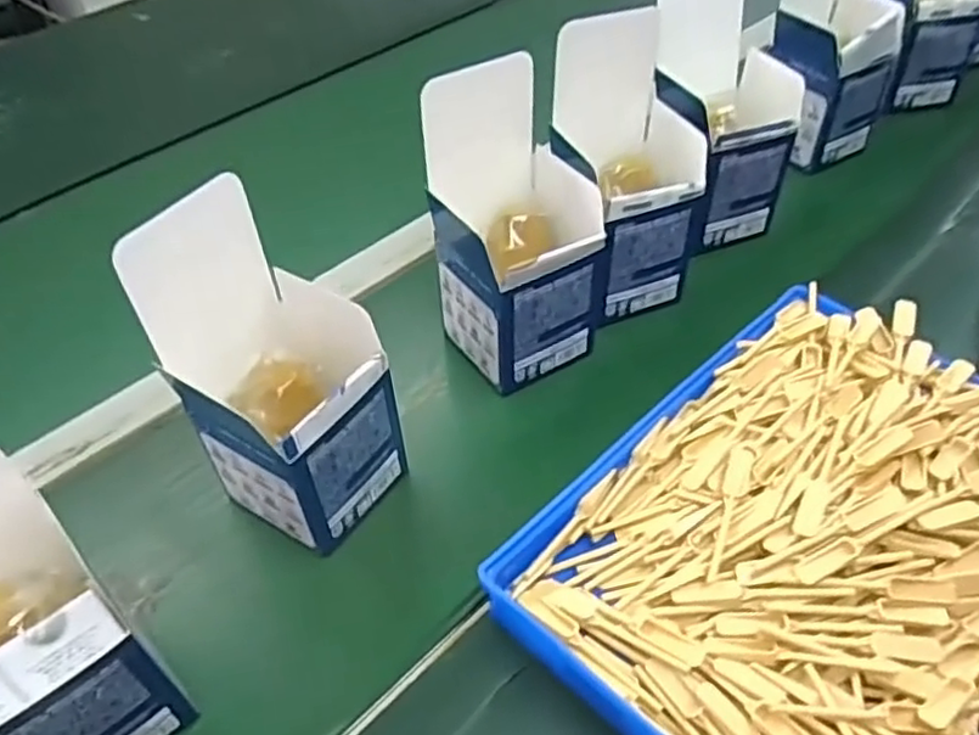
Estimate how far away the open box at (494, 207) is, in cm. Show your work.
Edges: (498, 58), (535, 380)
Physical size ~ 21.0 cm
Size in the image = sqrt((535 - 498)**2 + (380 - 58)**2) = 324 px
Focal length ~ 760 px
Depth = focal length * physical size / size in the image = 760 * 21.0 / 324 = 49.3 cm
